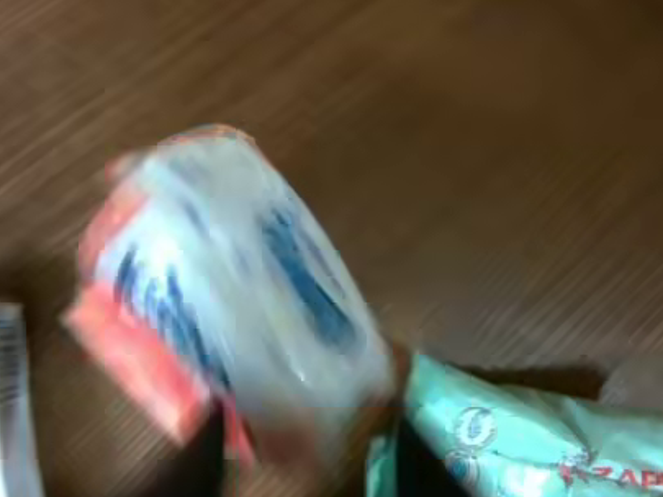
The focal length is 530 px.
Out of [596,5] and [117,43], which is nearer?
[117,43]

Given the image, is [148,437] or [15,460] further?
[148,437]

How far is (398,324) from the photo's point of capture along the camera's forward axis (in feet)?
0.679

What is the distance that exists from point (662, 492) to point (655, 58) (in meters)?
0.187

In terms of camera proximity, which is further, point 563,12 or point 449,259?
point 563,12

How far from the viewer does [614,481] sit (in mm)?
184

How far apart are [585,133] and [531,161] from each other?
0.031 meters

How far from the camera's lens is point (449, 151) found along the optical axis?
0.217m

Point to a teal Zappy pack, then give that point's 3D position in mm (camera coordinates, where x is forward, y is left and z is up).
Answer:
(560, 460), at (186, -78, -72)

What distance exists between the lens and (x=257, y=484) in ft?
0.623

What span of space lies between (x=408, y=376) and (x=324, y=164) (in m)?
0.087

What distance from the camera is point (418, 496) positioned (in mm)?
63

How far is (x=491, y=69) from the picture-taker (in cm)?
22.5

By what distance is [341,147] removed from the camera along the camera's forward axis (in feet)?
0.673

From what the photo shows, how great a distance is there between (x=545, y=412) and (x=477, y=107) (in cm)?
12.2

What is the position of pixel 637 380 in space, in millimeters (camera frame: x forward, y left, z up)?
(233, -131, -56)

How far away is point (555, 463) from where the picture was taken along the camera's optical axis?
0.186 m

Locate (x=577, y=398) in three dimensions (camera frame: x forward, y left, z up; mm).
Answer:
(224, -101, -61)
